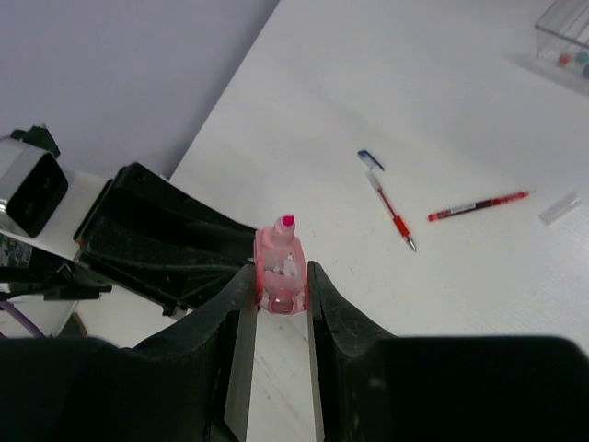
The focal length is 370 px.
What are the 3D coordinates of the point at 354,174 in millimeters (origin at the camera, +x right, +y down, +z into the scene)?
(87, -74, 546)

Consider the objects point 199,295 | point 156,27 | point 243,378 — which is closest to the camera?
point 243,378

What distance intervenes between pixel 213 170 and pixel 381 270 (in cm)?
37.9

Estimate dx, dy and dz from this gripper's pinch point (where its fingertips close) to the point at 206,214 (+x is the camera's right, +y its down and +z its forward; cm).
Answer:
(-5.6, -2.6, 10.1)

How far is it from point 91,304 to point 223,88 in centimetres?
56.8

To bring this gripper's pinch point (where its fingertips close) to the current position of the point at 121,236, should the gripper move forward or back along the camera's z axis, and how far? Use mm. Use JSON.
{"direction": "forward", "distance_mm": 72}

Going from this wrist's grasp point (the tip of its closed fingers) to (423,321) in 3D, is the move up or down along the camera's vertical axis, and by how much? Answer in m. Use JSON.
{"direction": "down", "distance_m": 0.106}

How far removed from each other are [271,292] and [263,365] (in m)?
0.463

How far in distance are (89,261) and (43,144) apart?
0.072 m

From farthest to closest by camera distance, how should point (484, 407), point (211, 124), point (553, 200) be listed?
point (211, 124)
point (553, 200)
point (484, 407)

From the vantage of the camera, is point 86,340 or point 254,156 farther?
point 254,156

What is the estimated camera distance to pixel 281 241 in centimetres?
15.5

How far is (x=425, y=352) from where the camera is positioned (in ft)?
0.106

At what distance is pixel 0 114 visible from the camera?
53.6 cm

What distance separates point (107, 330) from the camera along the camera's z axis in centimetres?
78.2

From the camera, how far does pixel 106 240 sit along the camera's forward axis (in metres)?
0.216

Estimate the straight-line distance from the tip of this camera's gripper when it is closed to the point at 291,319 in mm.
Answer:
429

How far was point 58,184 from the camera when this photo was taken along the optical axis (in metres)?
0.213

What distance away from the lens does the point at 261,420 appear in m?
0.558

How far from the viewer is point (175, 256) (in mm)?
230

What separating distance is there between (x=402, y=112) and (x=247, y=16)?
38.4cm

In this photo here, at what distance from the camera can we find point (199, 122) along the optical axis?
76.5cm

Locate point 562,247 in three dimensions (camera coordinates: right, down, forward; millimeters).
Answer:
(297, 26, 401)

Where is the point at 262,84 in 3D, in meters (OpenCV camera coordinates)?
(-0.062, -0.257, 0.670)

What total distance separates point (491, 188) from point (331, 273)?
241 mm

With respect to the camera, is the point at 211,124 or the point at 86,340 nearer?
the point at 86,340

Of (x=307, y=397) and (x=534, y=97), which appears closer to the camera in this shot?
(x=534, y=97)
